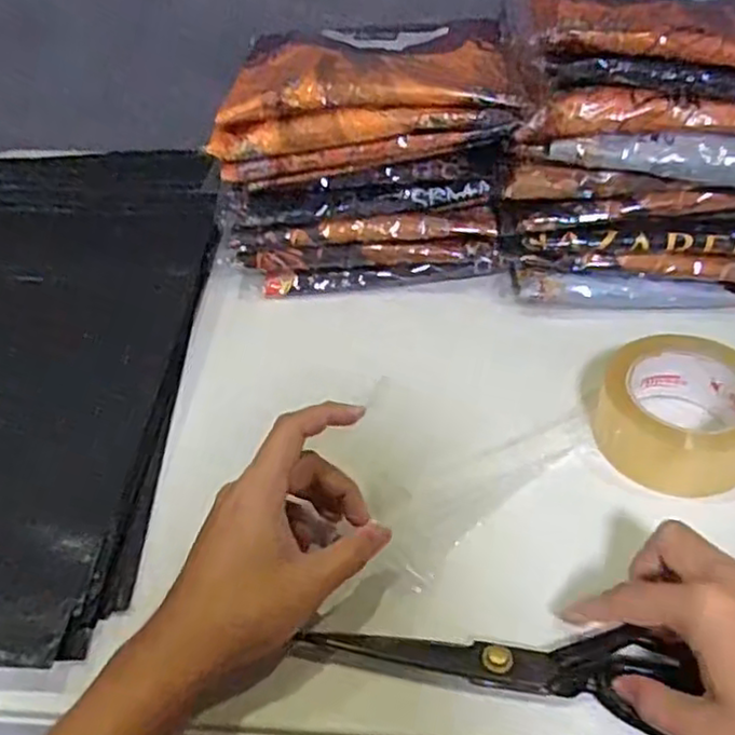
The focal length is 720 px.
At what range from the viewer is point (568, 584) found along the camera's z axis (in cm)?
43.9

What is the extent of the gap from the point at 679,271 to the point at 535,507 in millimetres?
258

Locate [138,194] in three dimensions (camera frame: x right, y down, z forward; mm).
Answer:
(-243, -184, 764)

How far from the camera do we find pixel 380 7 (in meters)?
0.682

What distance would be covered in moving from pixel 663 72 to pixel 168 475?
0.462 meters

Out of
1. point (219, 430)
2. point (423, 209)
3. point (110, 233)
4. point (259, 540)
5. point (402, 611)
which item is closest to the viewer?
point (259, 540)

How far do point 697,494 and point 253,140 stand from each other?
419 millimetres

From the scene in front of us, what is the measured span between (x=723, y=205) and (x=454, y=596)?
1.234 feet

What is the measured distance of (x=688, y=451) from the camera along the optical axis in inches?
19.31

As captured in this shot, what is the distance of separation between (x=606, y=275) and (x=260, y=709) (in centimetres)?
42.8

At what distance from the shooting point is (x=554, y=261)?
60.9 centimetres

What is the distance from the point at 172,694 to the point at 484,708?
0.568ft

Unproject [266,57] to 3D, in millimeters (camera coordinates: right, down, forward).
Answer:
(-91, -277, 641)

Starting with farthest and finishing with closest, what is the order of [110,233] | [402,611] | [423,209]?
[110,233], [423,209], [402,611]

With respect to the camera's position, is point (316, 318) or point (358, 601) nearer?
point (358, 601)

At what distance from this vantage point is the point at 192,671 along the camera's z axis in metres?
0.359

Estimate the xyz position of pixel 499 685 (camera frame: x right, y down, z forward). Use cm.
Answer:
(7.1, 17.0, 39.1)

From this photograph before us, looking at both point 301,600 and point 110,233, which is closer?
point 301,600

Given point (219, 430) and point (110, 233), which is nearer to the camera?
point (219, 430)

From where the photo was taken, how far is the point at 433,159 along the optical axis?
23.08 inches

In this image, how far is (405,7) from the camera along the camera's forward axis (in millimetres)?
677

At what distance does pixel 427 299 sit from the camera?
25.29 inches

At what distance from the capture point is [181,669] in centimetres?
35.6
